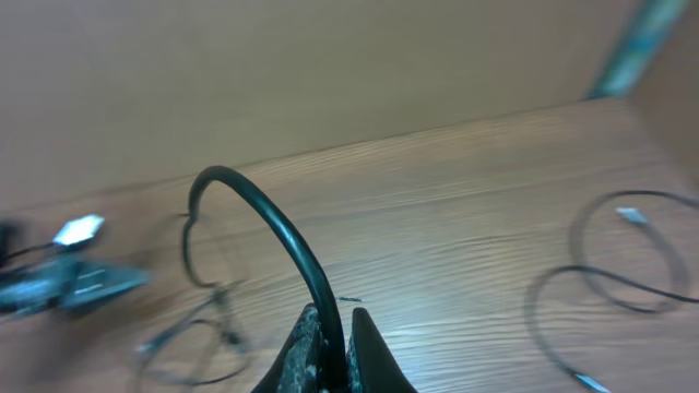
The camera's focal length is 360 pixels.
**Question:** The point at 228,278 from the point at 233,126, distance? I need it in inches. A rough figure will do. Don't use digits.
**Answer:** Eleven inches.

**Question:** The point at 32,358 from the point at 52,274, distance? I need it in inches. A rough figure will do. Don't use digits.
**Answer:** Eleven inches.

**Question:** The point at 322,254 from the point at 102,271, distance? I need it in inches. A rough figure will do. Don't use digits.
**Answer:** Thirteen inches.

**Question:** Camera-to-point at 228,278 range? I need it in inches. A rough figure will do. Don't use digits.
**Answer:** Twenty-four inches.

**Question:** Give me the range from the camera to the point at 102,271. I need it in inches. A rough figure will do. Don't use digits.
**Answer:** Nineteen inches.

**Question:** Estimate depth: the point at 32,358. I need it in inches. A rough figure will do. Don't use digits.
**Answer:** Twenty-four inches.

